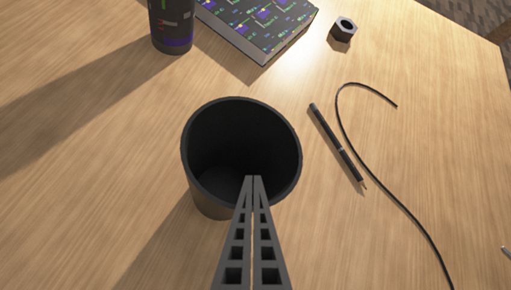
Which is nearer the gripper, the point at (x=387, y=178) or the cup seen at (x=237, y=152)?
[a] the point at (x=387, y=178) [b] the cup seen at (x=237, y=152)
b

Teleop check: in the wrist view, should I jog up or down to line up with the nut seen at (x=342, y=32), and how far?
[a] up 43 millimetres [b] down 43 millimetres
a

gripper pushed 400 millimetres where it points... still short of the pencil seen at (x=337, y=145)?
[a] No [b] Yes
a

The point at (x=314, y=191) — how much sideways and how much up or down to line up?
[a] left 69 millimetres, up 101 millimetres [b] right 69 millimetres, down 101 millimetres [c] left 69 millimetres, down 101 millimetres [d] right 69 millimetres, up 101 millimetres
b

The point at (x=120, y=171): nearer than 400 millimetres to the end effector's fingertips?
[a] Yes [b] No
a

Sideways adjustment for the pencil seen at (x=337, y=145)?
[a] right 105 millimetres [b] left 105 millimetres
a

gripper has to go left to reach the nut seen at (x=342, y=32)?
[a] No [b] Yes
a

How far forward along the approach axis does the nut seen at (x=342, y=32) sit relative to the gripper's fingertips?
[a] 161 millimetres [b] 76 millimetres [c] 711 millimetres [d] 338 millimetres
d

